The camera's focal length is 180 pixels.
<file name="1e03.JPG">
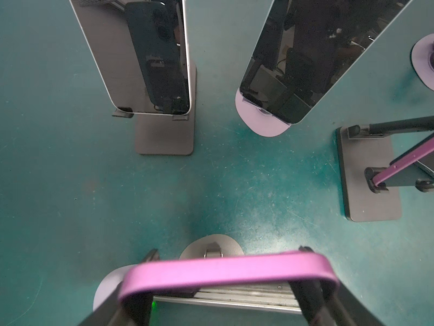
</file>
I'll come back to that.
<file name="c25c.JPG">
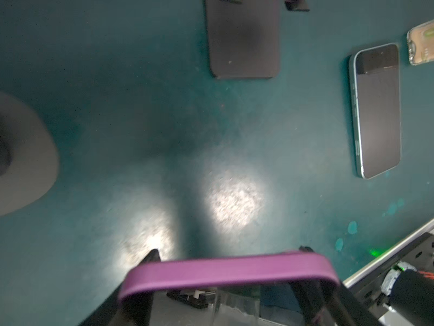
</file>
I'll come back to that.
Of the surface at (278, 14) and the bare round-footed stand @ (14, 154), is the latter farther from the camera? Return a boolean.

false

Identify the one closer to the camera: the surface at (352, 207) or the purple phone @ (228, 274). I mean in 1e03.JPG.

the purple phone @ (228, 274)

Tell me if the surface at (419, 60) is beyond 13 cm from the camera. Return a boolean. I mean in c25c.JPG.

true

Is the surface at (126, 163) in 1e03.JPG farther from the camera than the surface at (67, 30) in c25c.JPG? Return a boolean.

true

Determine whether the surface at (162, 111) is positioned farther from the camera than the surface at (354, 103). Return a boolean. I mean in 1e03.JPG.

false

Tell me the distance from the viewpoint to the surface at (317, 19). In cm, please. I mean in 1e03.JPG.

11.4 cm

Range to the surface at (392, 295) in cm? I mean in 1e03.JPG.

21.7 cm

